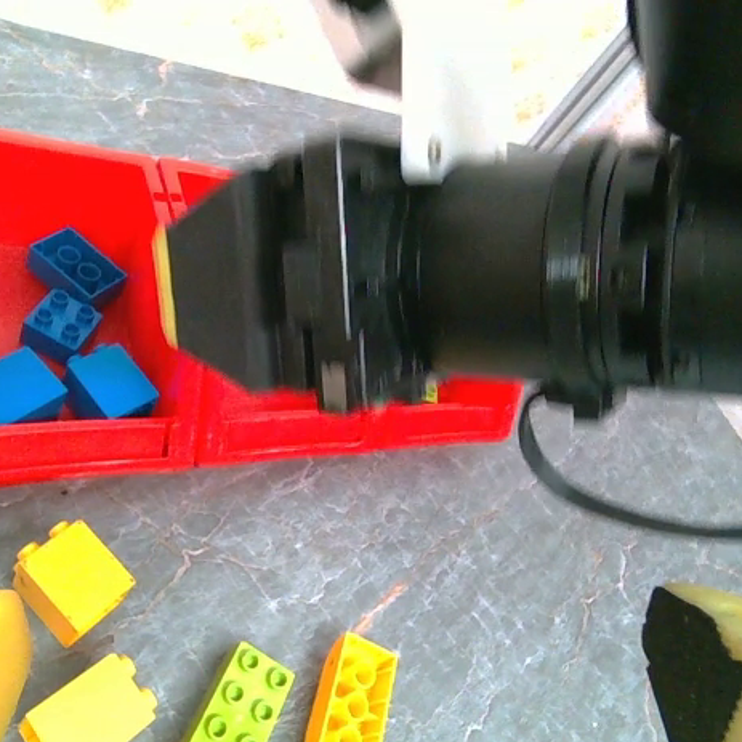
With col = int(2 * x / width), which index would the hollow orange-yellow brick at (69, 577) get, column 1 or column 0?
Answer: column 0
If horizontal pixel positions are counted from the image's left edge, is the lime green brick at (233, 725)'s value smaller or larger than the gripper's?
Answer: smaller
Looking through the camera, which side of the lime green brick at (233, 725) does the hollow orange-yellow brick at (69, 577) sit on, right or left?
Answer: left
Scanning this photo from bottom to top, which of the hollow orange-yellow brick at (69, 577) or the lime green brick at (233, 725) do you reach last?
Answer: the hollow orange-yellow brick
